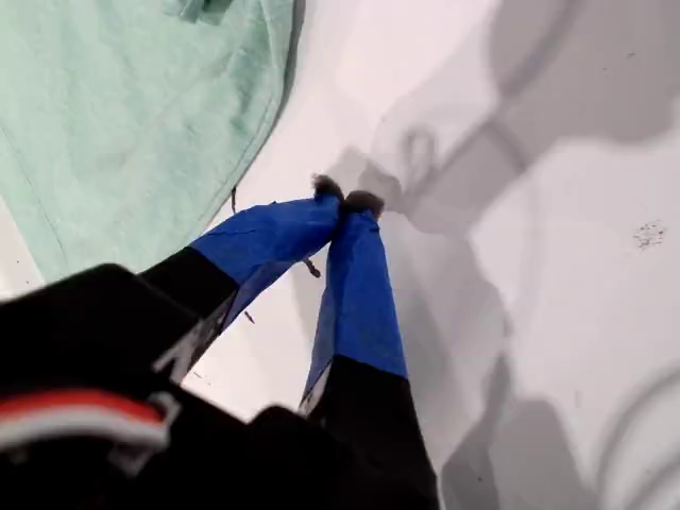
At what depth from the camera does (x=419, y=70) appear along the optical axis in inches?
5.31

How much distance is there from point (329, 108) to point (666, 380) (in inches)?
4.42

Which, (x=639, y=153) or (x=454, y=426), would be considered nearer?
(x=639, y=153)

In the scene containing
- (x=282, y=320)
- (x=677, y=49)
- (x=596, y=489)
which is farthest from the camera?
(x=282, y=320)

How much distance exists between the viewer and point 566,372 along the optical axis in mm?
136

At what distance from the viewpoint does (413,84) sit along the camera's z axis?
0.137 m

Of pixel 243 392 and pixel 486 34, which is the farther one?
pixel 243 392

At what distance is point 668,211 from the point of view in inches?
4.38

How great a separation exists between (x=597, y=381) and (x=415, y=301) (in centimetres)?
5.2

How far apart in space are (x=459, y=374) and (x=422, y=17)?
3.93 inches

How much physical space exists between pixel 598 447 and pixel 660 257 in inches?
2.16

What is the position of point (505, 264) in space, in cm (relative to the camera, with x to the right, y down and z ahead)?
(4.4, 0.2, 13.7)

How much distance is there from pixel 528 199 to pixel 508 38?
3.7cm

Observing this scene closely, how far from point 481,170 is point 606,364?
0.187 ft

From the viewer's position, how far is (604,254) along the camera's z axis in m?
0.122

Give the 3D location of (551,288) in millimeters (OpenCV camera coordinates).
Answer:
(54, 8, 132)

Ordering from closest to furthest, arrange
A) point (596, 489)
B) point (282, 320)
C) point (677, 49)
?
point (677, 49) < point (596, 489) < point (282, 320)

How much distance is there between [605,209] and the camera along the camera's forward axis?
11.9 cm

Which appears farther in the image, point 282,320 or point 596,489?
point 282,320

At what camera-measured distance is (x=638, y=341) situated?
0.405 ft

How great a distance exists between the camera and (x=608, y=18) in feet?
0.352

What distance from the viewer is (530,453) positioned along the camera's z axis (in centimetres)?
15.1

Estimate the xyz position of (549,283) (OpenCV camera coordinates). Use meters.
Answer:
(0.054, 0.007, 0.132)
